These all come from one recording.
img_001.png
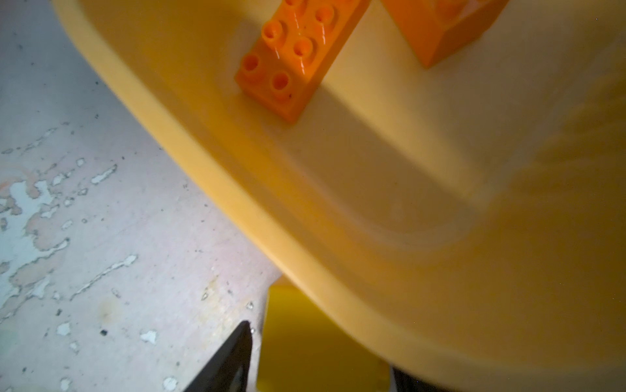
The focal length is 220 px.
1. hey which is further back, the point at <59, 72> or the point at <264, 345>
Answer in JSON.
{"estimate": "point at <59, 72>"}
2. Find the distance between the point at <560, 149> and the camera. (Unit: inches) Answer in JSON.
{"estimate_in": 4}
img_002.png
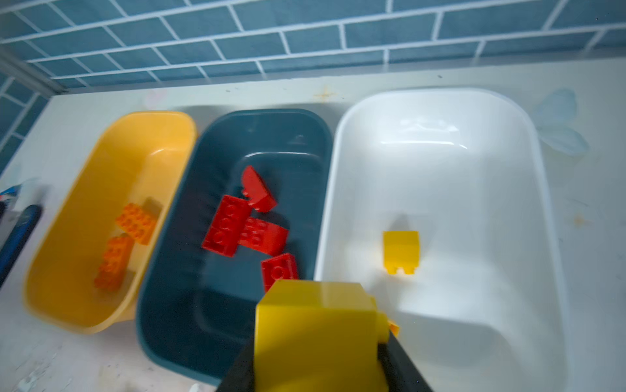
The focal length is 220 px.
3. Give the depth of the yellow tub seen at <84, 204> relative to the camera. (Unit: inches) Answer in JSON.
{"estimate_in": 12}
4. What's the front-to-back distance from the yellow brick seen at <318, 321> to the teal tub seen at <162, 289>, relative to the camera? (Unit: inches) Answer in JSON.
{"estimate_in": 6}
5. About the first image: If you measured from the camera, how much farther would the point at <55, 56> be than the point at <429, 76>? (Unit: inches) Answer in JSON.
{"estimate_in": 1}
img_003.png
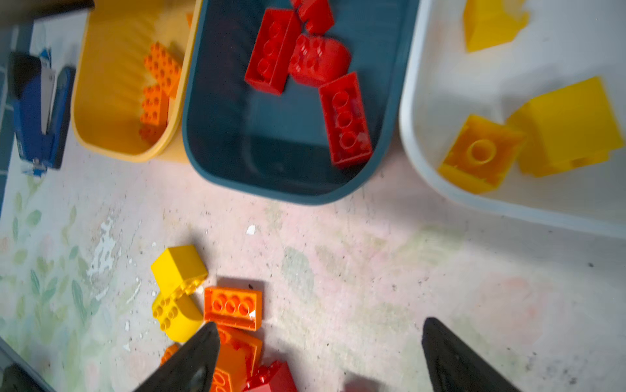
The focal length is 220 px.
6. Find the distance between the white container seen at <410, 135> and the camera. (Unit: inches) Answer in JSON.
{"estimate_in": 5}
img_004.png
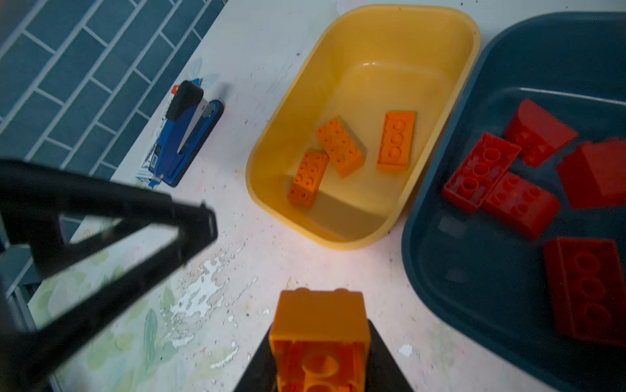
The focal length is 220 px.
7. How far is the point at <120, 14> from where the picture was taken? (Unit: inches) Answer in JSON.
{"estimate_in": 16}
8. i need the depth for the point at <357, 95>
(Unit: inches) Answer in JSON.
{"estimate_in": 12}
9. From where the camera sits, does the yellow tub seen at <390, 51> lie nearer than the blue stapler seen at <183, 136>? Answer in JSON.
{"estimate": true}
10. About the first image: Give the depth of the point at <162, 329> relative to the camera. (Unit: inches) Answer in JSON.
{"estimate_in": 4}
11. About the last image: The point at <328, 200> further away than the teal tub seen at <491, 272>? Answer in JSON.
{"estimate": true}
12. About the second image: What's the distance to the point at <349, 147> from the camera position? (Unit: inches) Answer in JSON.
{"estimate_in": 9}
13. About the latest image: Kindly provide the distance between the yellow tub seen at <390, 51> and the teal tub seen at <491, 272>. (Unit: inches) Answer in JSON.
{"estimate_in": 10}
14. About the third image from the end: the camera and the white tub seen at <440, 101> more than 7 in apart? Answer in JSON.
{"estimate": true}
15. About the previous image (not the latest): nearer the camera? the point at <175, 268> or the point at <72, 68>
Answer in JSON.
{"estimate": "point at <175, 268>"}
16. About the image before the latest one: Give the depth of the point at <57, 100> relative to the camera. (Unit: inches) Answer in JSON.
{"estimate_in": 14}
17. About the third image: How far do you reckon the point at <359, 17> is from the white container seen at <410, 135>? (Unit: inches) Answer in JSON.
{"estimate_in": 6}
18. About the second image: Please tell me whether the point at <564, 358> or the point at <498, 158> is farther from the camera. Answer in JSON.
{"estimate": "point at <498, 158>"}
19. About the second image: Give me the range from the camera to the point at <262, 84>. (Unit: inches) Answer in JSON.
{"estimate_in": 15}
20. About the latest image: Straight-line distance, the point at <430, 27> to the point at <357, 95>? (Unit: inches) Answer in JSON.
{"estimate_in": 4}
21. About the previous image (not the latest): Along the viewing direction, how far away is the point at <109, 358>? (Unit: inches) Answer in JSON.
{"estimate_in": 12}
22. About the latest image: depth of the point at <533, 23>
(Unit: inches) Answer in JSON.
{"estimate_in": 7}
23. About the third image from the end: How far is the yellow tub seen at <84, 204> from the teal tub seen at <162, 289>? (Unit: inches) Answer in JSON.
{"estimate_in": 7}
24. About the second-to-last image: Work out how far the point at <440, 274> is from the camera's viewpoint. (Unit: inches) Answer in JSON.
{"estimate_in": 7}
